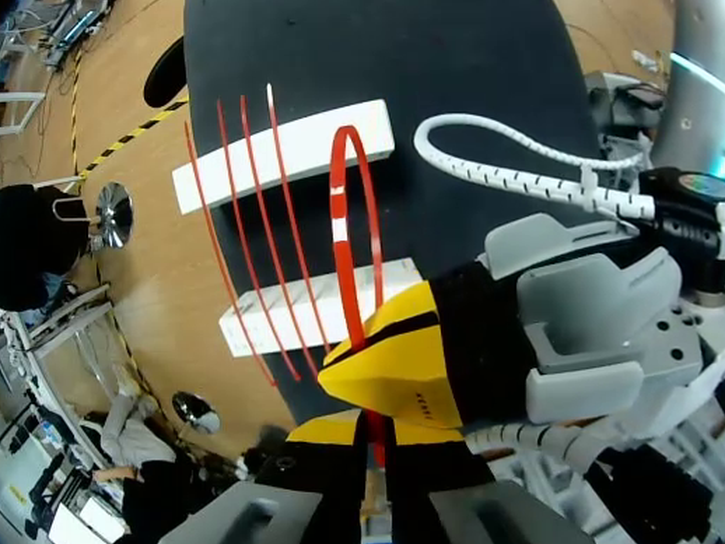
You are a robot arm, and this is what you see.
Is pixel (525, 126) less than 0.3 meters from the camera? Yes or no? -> no
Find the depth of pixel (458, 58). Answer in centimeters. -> 35.7 centimeters
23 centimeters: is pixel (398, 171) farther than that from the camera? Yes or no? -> yes
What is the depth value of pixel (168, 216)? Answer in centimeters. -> 120.3 centimeters
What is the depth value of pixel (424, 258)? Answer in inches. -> 17.9 inches
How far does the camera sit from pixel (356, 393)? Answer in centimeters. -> 9.1 centimeters
